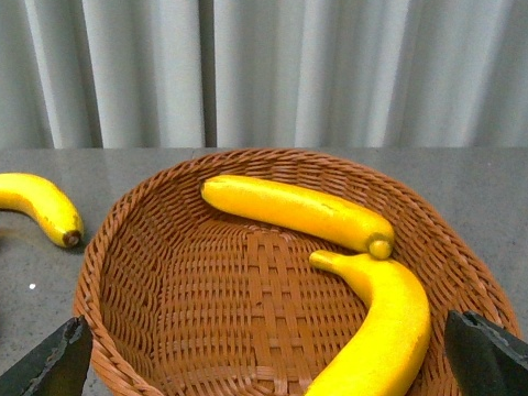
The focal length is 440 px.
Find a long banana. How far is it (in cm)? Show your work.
Pixel: (308, 210)
Endpoints: (205, 180), (393, 238)
Span in pixels = √((393 - 205)² + (238 - 180)²) = 197 px
Actual span ≈ 17.4 cm
Distance from the camera = focal length × actual span / span in pixels = 440 × 17.4 / 197 = 38.9 cm
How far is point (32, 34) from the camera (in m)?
0.58
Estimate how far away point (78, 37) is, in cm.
60.8
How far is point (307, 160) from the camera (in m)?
0.43
